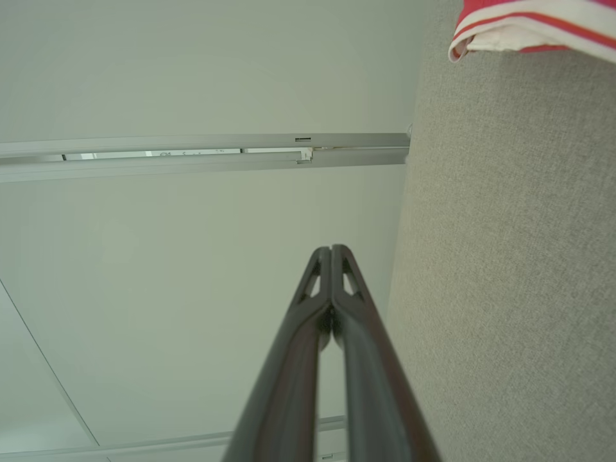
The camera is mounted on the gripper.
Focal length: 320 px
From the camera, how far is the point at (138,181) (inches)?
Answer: about 24.6 in
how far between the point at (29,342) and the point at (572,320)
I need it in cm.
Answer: about 99.4 cm
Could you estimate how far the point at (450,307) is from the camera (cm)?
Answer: about 30.5 cm
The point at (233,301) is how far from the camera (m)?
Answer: about 0.758 m
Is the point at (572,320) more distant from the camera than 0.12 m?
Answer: yes
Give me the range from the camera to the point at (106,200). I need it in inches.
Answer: about 24.8 in
